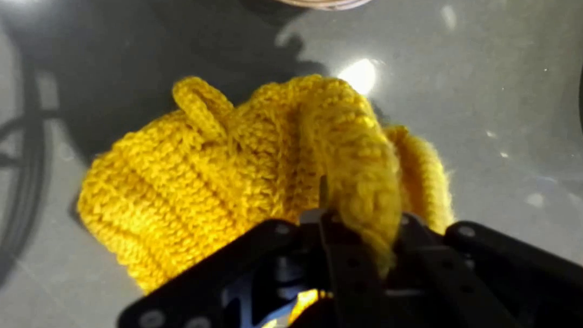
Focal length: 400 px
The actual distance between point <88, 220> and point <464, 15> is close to 259 mm.
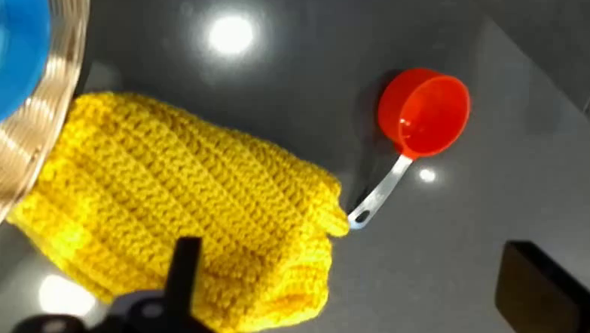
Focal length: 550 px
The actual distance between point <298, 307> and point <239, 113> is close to 137 mm.
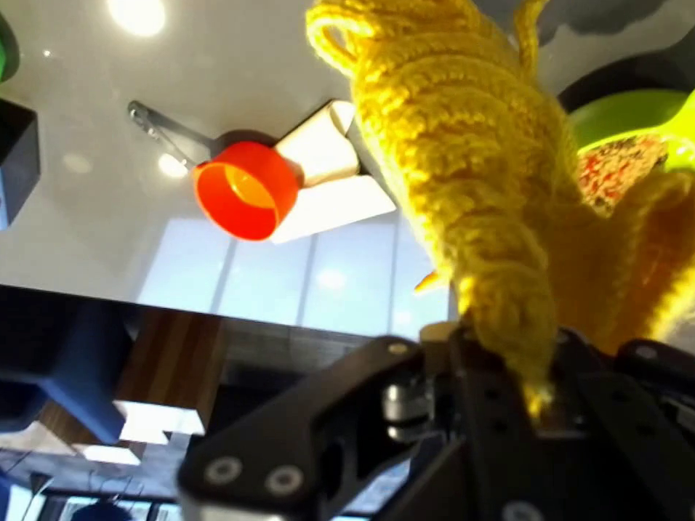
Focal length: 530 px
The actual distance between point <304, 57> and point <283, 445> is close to 386 mm.
